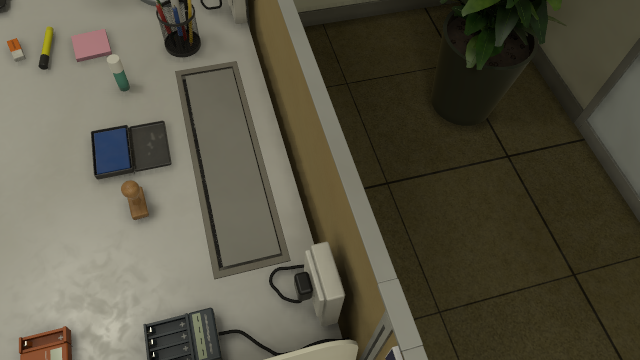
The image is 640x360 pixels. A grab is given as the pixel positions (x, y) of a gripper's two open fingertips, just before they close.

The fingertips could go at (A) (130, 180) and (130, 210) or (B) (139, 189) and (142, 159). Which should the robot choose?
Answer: A

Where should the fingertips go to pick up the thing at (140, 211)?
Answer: [[118, 198], [147, 191]]

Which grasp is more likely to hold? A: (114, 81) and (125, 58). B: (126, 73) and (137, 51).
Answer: A

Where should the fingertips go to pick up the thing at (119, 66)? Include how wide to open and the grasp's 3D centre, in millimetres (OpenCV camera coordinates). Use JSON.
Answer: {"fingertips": [[106, 72], [128, 66]], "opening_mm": 46, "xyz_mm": [-420, -230, 1071]}

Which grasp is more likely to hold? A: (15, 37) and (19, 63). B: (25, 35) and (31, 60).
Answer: A

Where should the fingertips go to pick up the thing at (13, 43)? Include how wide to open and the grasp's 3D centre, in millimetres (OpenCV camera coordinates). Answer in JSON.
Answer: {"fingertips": [[5, 54], [27, 47]], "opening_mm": 47, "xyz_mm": [-679, -289, 1156]}

